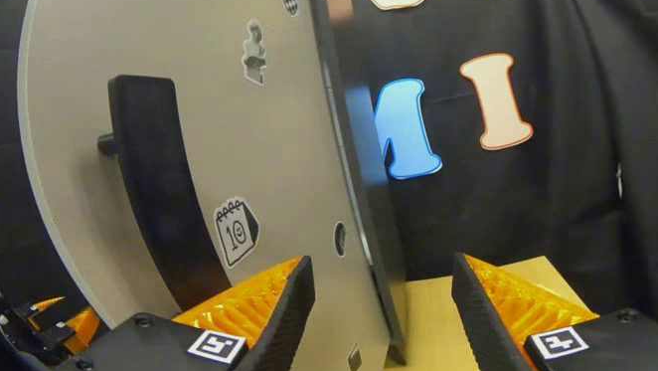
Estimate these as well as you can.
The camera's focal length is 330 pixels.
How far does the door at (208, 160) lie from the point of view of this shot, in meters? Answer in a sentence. Along the camera's viewing axis, the door at (208, 160) is 0.18 m out.
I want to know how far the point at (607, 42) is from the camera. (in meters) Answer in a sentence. The point at (607, 42) appears at a camera distance of 0.53 m.
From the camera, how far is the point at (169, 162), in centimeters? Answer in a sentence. The point at (169, 162) has a depth from the camera of 13 cm.
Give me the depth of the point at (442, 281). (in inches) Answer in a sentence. The z-distance from the camera to the point at (442, 281) is 31 in.
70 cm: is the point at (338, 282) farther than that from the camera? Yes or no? no
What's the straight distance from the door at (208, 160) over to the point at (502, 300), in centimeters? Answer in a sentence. The door at (208, 160) and the point at (502, 300) are 17 cm apart.
